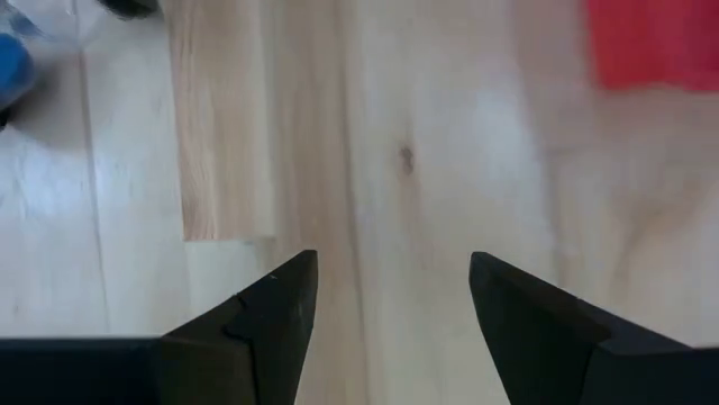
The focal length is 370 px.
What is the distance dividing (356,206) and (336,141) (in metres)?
0.029

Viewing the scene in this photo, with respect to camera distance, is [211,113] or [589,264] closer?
[589,264]

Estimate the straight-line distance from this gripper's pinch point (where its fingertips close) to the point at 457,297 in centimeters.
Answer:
5.2

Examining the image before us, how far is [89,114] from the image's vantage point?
170mm

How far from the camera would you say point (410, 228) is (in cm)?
15.0

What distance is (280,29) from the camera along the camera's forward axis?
0.156 meters

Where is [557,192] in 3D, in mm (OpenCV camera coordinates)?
(77, -4, 141)

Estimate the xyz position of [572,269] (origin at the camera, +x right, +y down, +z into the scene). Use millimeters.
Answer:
(83, 26, 141)

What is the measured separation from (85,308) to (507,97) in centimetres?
21.2

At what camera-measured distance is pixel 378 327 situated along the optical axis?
0.153 m

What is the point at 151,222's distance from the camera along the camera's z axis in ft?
0.547

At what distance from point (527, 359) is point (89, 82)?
208 mm

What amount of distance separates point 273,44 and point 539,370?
151 millimetres

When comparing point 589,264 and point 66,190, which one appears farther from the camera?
point 66,190

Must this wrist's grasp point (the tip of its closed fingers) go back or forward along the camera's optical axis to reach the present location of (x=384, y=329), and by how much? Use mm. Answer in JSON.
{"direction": "forward", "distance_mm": 43}

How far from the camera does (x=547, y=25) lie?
0.140m

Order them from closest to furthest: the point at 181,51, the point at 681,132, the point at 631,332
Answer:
the point at 631,332, the point at 681,132, the point at 181,51

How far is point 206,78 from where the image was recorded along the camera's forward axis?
16.1 centimetres

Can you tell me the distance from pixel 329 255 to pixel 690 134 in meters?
0.145

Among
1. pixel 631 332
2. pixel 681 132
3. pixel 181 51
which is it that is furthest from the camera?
pixel 181 51

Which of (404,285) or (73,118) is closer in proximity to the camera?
(404,285)

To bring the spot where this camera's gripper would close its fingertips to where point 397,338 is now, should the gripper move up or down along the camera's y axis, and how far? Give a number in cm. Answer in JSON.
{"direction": "down", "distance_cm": 3.8}

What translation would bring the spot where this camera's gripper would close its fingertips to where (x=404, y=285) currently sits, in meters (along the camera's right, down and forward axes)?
(0.008, 0.015, 0.041)

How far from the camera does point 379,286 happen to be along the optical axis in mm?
152

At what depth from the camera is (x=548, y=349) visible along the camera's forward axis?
68 millimetres

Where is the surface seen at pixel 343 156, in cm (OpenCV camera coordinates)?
(-0.7, -1.9, 15.3)

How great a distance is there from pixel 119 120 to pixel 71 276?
3.08 inches
